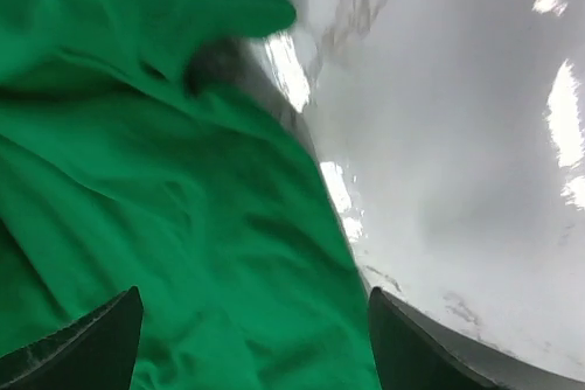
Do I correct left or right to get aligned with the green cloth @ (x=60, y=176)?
My answer: left.
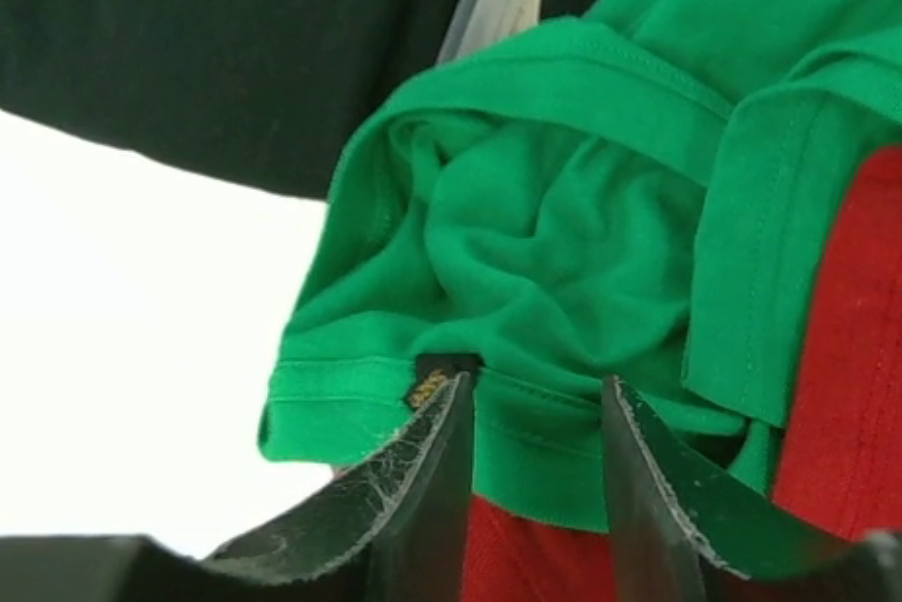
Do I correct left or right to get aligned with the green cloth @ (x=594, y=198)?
My answer: right.
